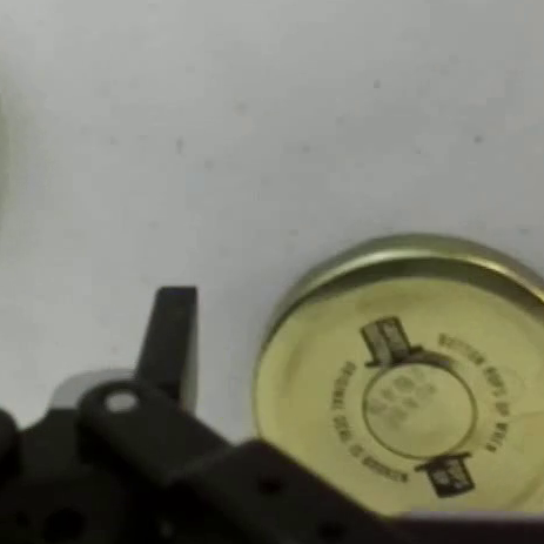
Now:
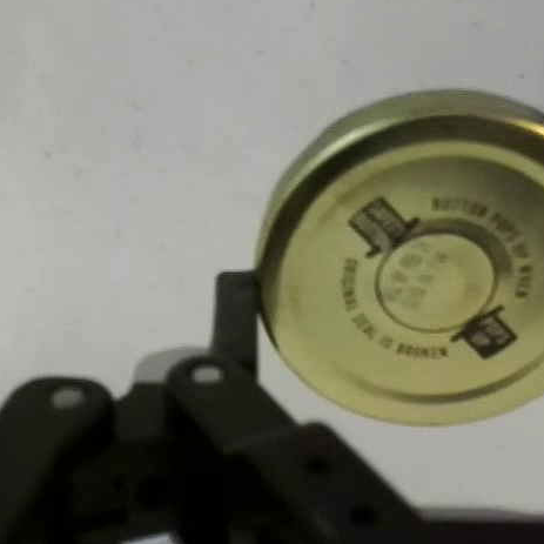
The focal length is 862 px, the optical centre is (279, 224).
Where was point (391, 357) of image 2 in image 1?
moved
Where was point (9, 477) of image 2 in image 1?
on the gripper
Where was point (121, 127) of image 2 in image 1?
out of view
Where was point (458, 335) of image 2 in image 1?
moved
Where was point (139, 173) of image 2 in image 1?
out of view
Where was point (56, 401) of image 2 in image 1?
on the gripper
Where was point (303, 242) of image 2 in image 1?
moved
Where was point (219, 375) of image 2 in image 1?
on the gripper
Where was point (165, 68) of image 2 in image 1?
hidden
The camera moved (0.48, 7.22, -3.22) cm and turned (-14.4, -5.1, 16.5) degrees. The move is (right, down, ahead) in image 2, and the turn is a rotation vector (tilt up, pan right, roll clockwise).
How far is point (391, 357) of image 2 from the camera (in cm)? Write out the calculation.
In image 1: it moved, so can't triangulate
Depth by eye ≈ 16.2 cm
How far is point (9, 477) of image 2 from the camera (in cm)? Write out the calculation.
In image 1: it moves with the camera, so can't triangulate
Depth by eye ≈ 9.7 cm
